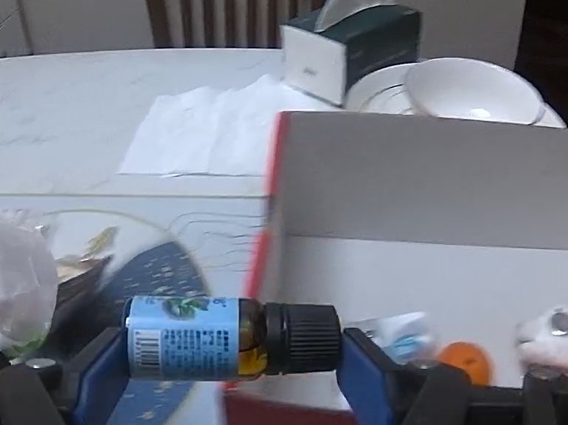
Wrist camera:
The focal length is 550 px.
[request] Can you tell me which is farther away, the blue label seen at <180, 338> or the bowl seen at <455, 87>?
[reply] The bowl
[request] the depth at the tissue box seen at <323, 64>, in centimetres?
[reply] 53.9 centimetres
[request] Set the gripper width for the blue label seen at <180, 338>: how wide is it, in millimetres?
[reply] 28 millimetres
